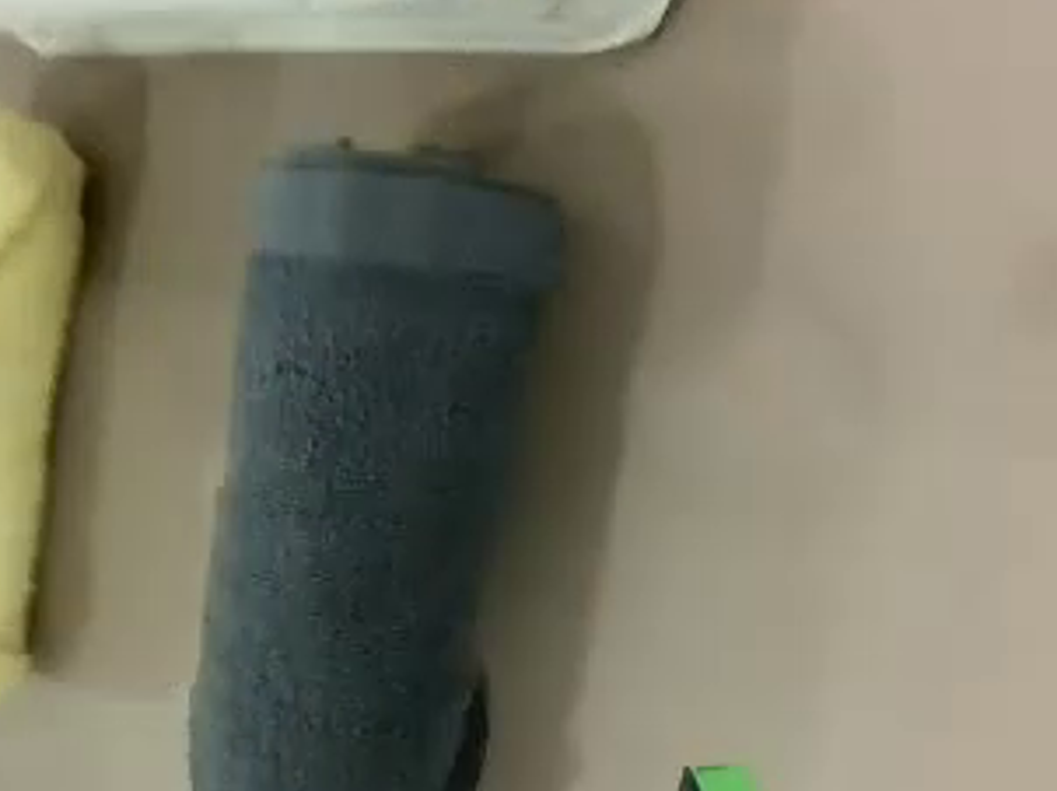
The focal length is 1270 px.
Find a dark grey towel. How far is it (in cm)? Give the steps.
Location: (400, 274)
Endpoints: (219, 528), (485, 566)
Apparent span = √((485 - 219)² + (566 - 528)²) = 269 px
Physical span ≈ 6.7 cm
Distance from the camera = focal length × physical span / apparent span = 1270 × 6.7 / 269 = 31.6 cm
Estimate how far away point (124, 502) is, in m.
0.45
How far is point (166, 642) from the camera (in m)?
0.43
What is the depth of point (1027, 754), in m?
0.27
